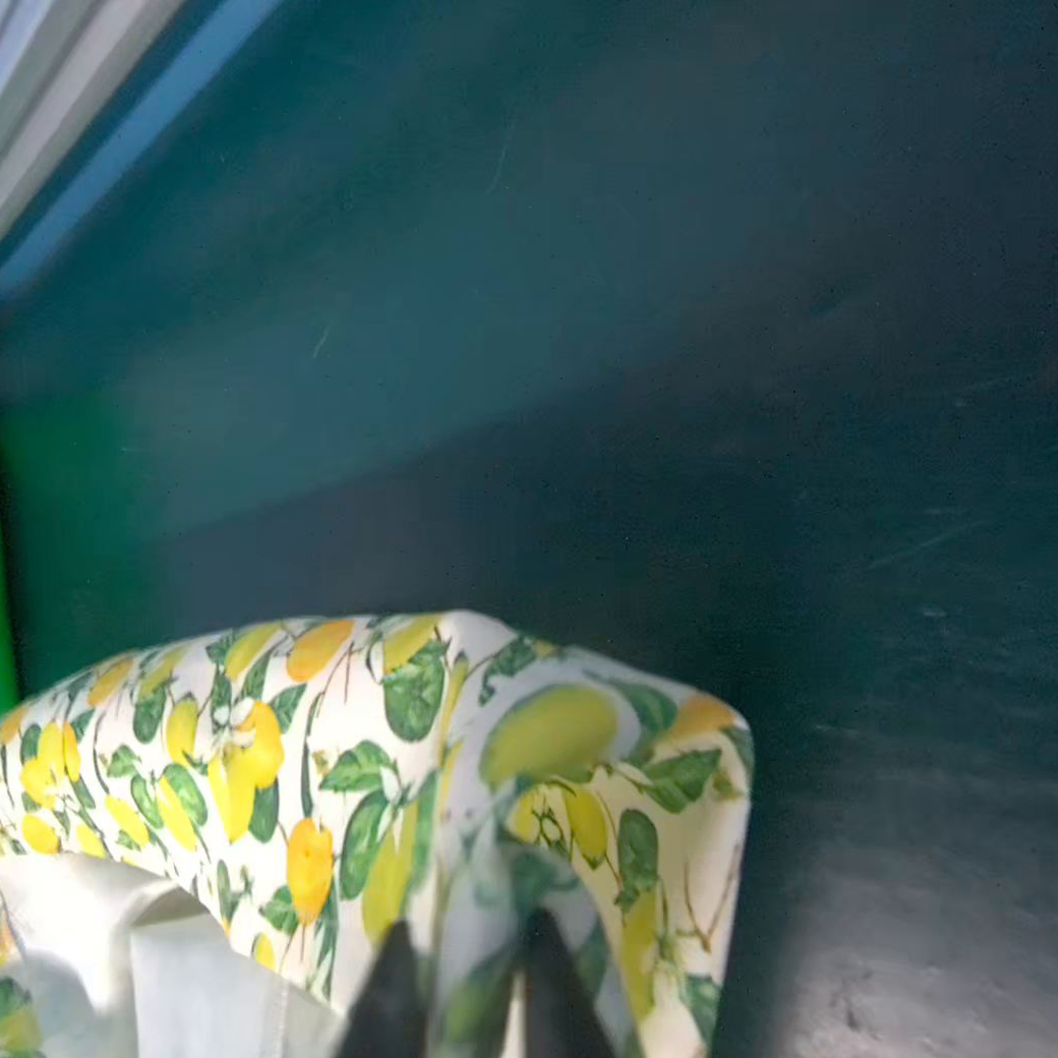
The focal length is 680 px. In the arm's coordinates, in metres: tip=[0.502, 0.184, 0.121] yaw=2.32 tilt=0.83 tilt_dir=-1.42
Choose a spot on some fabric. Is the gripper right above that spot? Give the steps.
Fabric: pixel (346, 777)
Spot straight below the gripper: (725, 765)
Error right in the image ≈ -0.055 m
Error up in the image ≈ 0.004 m
Image right, in the arm's axes = (cos(yaw), sin(yaw)) = (cos(2.32), sin(2.32)) = (-0.681, 0.732)
Image up, in the arm's axes = (-sin(yaw), cos(yaw)) = (-0.732, -0.681)
Move = error right × image right + error up × image up = -0.055 × (-0.681, 0.732) + 0.004 × (-0.732, -0.681) = (0.035, -0.043) m
Goal = tip + move = (0.502, 0.184) + (0.035, -0.043) = (0.537, 0.141) m
Distance to move = √(0.035² + (-0.043)²) = 0.055 m
Lined up (within 0.02 m)? 0.055 ≥ 0.02, so no
